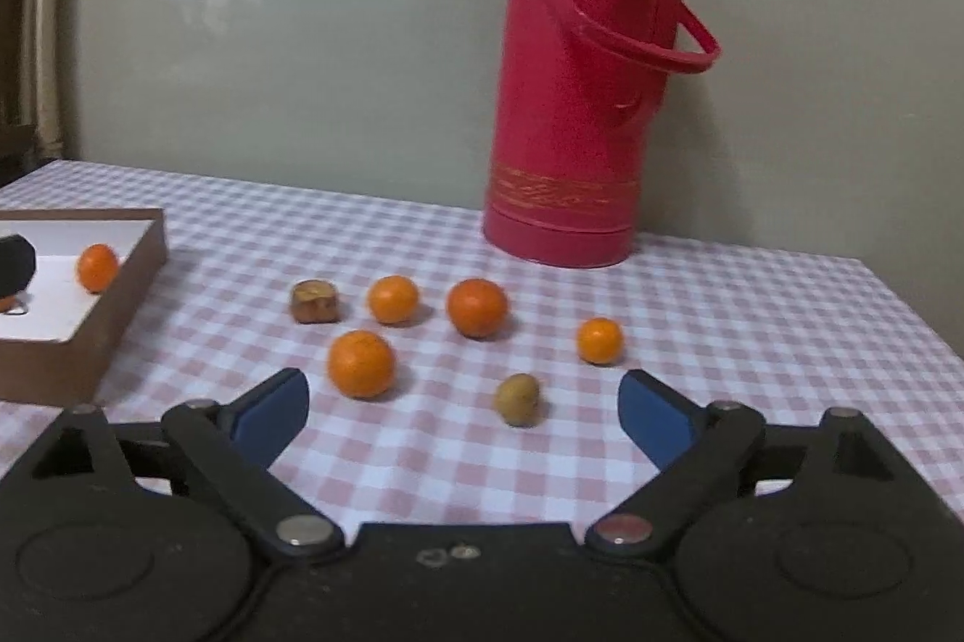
<question>If an outpainting tool extended the scene outward past the red thermos flask, away from the round orange fruit seen at column 392, row 300, which border would grow, right or left?</question>
<answer>right</answer>
<question>Compared with the small orange fruit seen at column 360, row 362, does the red thermos flask need the focus ring turned more toward minimum focus?</question>
<answer>no</answer>
<question>A point further along the ray from the small orange fruit seen at column 360, row 362 past the red thermos flask lies on which side of the red thermos flask, left or right?</question>
<answer>right</answer>
<question>If a sonar at the camera pinged, whose echo would come back first, the small orange fruit seen at column 360, row 362 or the red thermos flask?</question>
<answer>the small orange fruit</answer>
<question>Taking image rows numbered from the top, is the row of the red thermos flask minus the row of the round orange fruit seen at column 392, row 300 positive or negative?</question>
<answer>negative</answer>
